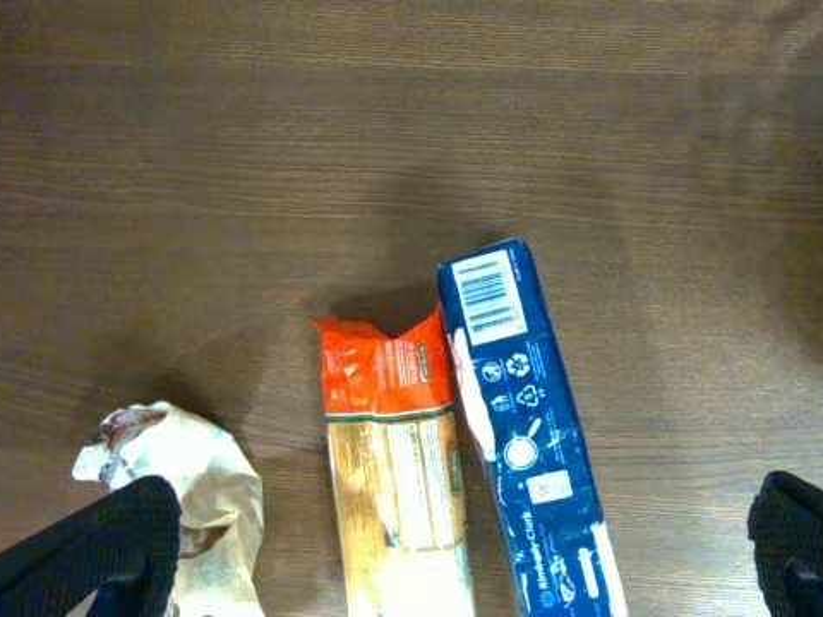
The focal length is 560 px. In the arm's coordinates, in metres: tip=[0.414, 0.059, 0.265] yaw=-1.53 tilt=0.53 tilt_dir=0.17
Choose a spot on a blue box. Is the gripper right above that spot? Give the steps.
Blue box: at (510, 371)
Where the gripper would land: (507, 401)
Offset right in the image ~ 0.002 m
Offset up in the image ~ 0.016 m
Image right, in the arm's axes = (cos(yaw), sin(yaw)) = (cos(-1.53), sin(-1.53)) = (0.041, -0.999)
Image up, in the arm's axes = (-sin(yaw), cos(yaw)) = (0.999, 0.041)
Move = offset right * image right + offset up * image up = 0.002 * (0.041, -0.999) + 0.016 * (0.999, 0.041) = (0.016, -0.001) m
New position = tip + move = (0.414, 0.059) + (0.016, -0.001) = (0.430, 0.058) m
Distance to move = sqrt(0.016**2 + (-0.001)**2) = 0.016 m
Lined up (within 0.02 m)? 0.016 < 0.02, so yes
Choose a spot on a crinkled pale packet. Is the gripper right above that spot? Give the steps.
Crinkled pale packet: at (156, 439)
Where the gripper would land: (507, 401)
Offset right in the image ~ -0.205 m
Offset up in the image ~ -0.029 m
Image right, in the arm's axes = (cos(yaw), sin(yaw)) = (cos(-1.53), sin(-1.53)) = (0.041, -0.999)
Image up, in the arm's axes = (-sin(yaw), cos(yaw)) = (0.999, 0.041)
Move = offset right * image right + offset up * image up = -0.205 * (0.041, -0.999) + (-0.029) * (0.999, 0.041) = (-0.037, 0.204) m
New position = tip + move = (0.414, 0.059) + (-0.037, 0.204) = (0.377, 0.263) m
Distance to move = sqrt((-0.037)**2 + 0.204**2) = 0.207 m
Lined up (within 0.02 m)? 0.207 >= 0.02, so no
